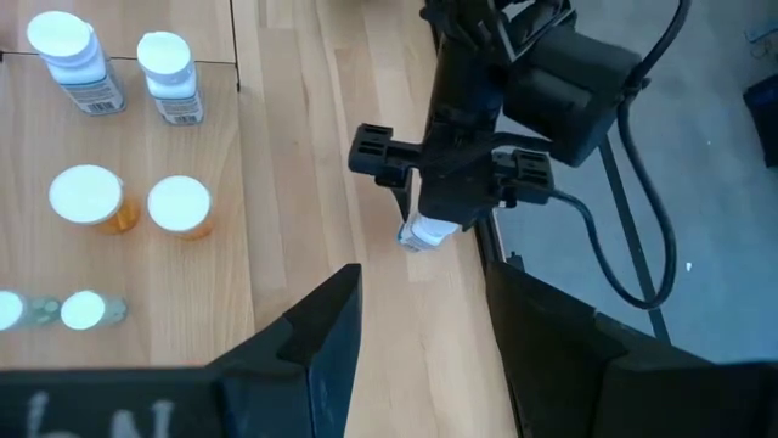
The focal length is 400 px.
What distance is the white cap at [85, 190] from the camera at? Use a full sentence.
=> The range from the camera to the white cap at [85, 190] is 11.4 in.
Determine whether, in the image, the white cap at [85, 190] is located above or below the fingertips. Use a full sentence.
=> The white cap at [85, 190] appears above the fingertips in the image.
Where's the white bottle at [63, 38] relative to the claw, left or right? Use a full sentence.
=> The lateral correction needed for the white bottle at [63, 38] is to the left.
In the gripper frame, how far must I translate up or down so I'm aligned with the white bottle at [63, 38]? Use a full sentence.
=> Seen from the wrist camera, the white bottle at [63, 38] sits off the gripper axis vertically, at 3.1 in up.
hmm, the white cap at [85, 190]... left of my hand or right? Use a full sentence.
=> Relative to the end effector, the white cap at [85, 190] falls on the left.
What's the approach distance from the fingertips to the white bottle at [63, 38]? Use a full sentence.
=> Measured along the approach axis, the fingertips are short of the white bottle at [63, 38] by 8.9 in.
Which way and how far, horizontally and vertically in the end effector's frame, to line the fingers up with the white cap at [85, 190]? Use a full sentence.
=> The in-plane displacement from the gripper axis to the white cap at [85, 190] amounts to 9.3 in left and 1.1 in down.
